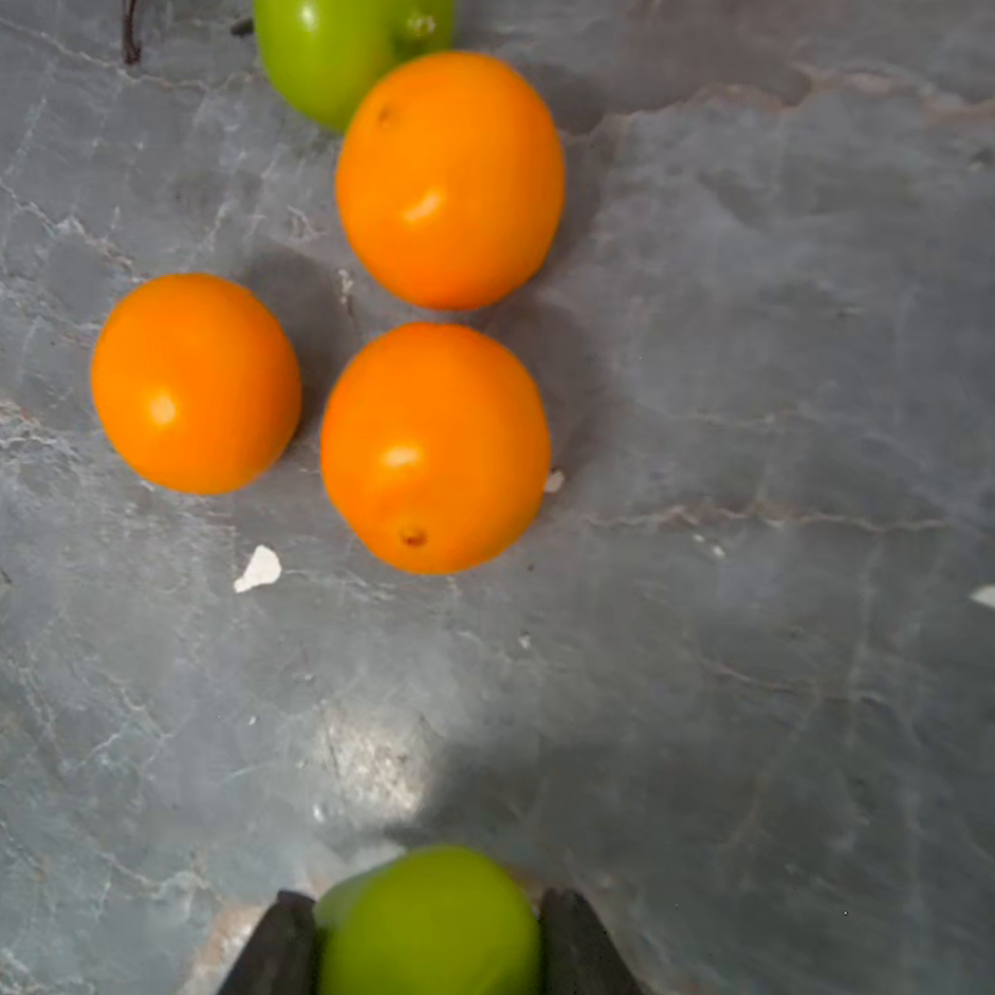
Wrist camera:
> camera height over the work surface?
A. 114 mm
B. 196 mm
A. 114 mm
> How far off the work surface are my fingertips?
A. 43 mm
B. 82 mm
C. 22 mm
C. 22 mm
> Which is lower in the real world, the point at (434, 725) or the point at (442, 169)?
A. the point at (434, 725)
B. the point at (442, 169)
A. the point at (434, 725)
